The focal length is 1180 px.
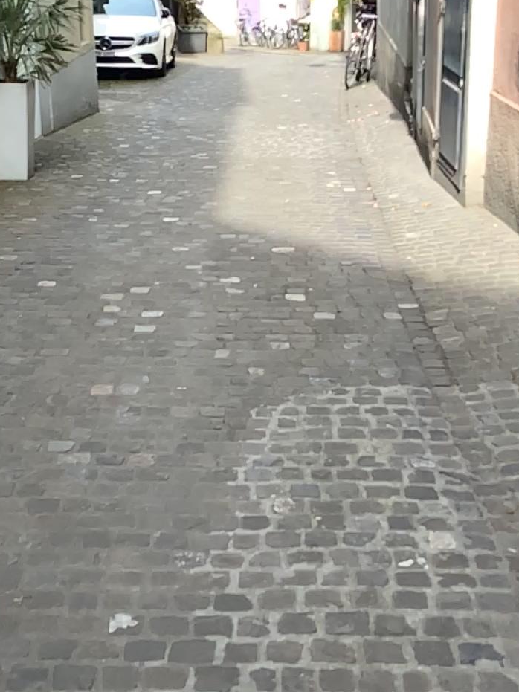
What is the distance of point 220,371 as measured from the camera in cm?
449

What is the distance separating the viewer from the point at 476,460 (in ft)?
12.2

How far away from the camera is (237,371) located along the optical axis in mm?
4487

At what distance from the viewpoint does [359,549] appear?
125 inches

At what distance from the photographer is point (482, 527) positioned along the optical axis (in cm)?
329

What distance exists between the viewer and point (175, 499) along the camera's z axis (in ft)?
11.4
